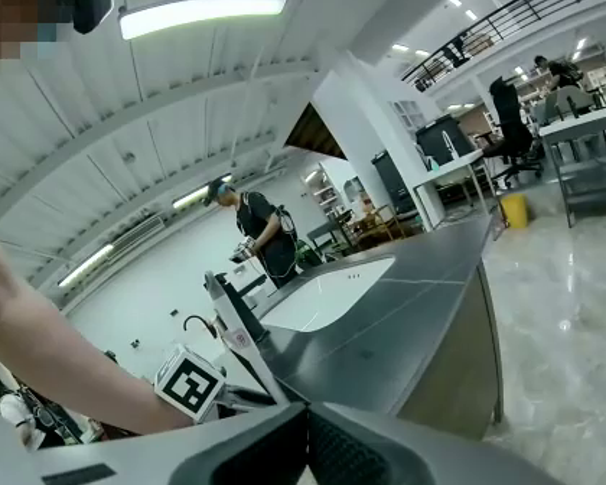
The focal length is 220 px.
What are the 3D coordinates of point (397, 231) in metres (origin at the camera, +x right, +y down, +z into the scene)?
(1.248, -0.175, 2.802)

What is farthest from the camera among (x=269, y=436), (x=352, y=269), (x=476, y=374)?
(x=352, y=269)

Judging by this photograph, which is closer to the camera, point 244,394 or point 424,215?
point 244,394

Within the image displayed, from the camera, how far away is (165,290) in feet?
12.53

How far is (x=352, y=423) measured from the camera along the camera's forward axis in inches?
2.74

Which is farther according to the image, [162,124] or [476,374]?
[162,124]

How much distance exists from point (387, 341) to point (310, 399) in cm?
10.8

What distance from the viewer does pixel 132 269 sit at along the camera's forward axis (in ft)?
12.02

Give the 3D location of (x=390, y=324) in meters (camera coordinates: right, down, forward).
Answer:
(0.110, 0.099, 0.248)

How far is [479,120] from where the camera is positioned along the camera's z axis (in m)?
6.03

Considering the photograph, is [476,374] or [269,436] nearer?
[269,436]

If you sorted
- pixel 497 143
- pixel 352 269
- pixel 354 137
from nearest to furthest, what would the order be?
pixel 352 269 → pixel 497 143 → pixel 354 137

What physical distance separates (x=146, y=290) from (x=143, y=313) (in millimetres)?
455

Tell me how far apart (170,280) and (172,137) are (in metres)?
2.62

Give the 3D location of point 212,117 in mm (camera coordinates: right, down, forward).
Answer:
(-1157, -1659, 2692)

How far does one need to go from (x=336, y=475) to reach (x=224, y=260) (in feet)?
14.90

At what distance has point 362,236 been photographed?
3314 millimetres

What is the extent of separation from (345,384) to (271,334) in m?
0.30

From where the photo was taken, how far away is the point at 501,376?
0.44 m

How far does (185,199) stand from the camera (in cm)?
338.6

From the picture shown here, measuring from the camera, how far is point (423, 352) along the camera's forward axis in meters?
0.17

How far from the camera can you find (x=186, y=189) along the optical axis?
3725mm

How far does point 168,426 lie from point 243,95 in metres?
3.28
